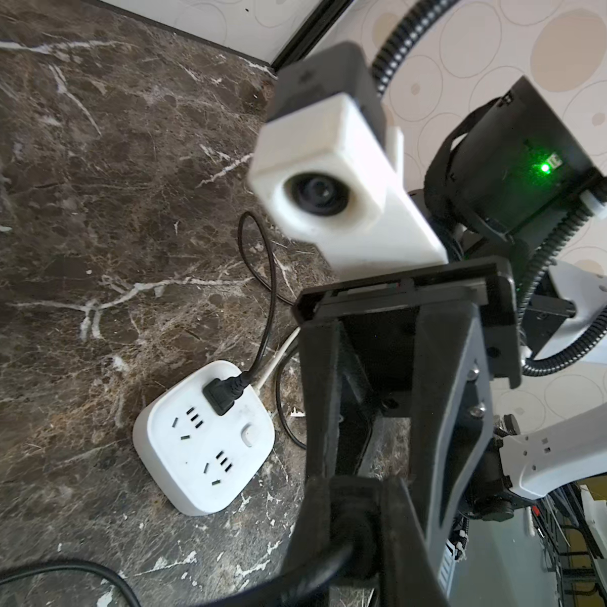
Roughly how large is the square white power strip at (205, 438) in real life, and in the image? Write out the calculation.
Actual span: about 9.8 cm
Opposite edges: (171, 388), (242, 490)
Span in the image = sqrt((242 - 171)^2 + (490 - 388)^2) = 124 px
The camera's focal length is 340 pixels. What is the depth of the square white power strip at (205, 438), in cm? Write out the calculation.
Distance = focal length * actual span / span in the image = 340 * 9.8 / 124 = 26.9 cm
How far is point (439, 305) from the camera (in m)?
0.128
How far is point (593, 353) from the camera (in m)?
0.256
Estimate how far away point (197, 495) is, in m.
0.254
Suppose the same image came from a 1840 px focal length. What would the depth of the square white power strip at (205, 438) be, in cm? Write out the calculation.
Distance = focal length * actual span / span in the image = 1840 * 9.8 / 124 = 145.4 cm
